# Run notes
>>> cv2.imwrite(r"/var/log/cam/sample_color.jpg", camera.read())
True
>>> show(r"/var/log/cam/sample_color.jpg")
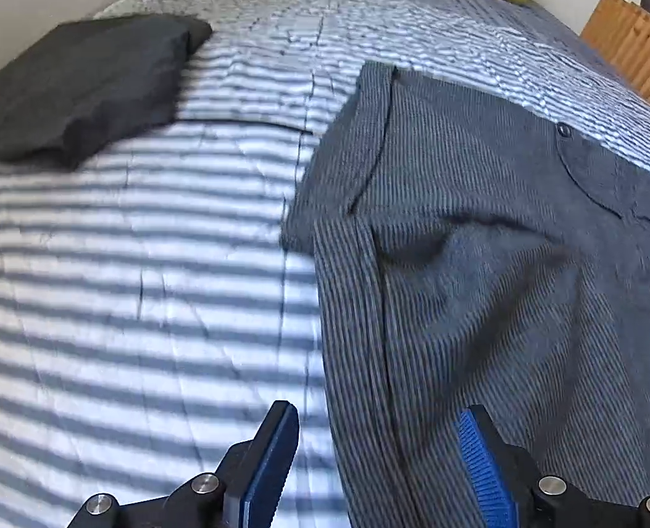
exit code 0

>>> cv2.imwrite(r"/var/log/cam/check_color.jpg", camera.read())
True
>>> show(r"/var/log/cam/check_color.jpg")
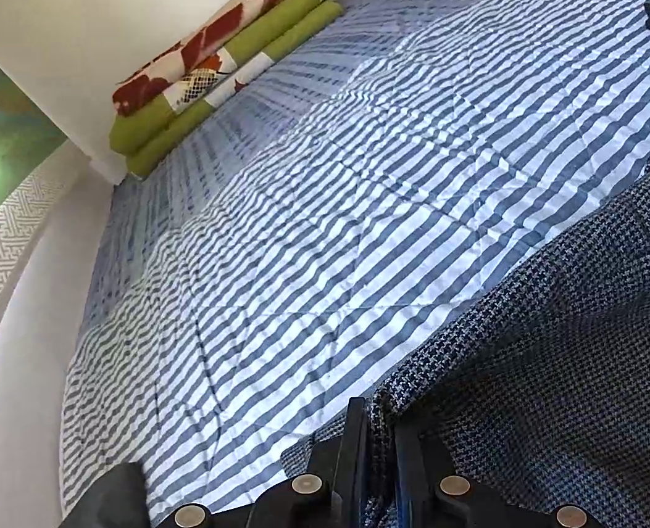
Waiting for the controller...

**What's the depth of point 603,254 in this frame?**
0.121m

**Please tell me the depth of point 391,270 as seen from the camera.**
0.316m

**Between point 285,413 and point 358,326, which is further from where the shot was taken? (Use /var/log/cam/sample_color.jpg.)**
point 358,326

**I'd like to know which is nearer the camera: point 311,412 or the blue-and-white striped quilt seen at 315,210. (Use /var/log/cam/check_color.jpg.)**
point 311,412

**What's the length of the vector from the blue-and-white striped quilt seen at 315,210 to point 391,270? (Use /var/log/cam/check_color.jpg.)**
0.149m

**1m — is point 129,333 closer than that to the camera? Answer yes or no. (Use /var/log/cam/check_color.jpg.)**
yes

